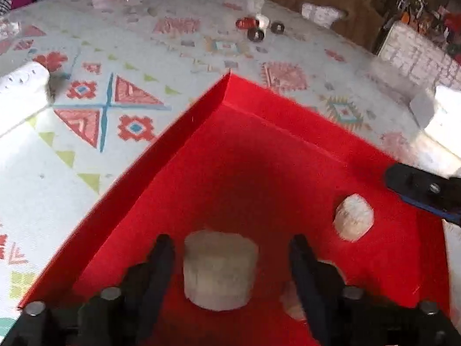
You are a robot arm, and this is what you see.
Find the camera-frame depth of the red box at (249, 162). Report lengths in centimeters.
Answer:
21.1 centimeters
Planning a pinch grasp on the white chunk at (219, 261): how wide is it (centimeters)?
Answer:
3.4 centimeters
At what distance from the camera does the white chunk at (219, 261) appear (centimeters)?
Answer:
11.5 centimeters
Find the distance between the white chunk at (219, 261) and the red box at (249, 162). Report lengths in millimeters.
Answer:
109 millimeters
